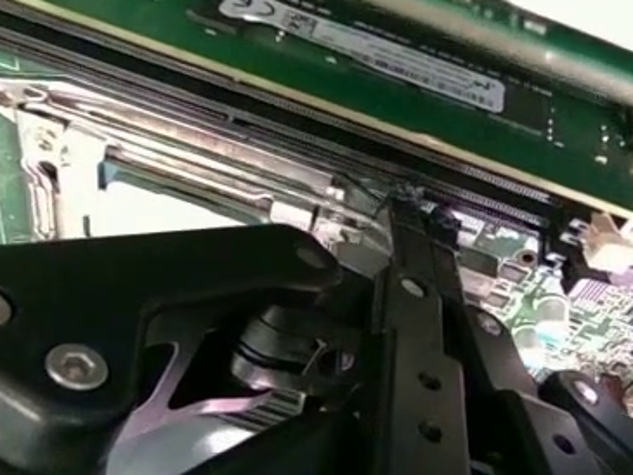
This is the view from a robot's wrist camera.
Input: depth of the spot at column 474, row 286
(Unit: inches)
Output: 6.3 inches
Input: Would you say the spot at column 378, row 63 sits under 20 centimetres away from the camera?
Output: Yes
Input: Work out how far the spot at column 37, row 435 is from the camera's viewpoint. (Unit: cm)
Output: 6.7 centimetres
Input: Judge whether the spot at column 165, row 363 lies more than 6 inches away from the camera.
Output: No
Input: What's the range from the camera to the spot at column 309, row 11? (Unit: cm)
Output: 11.7 centimetres
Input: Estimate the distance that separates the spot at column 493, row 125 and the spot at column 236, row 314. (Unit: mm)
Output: 50 millimetres
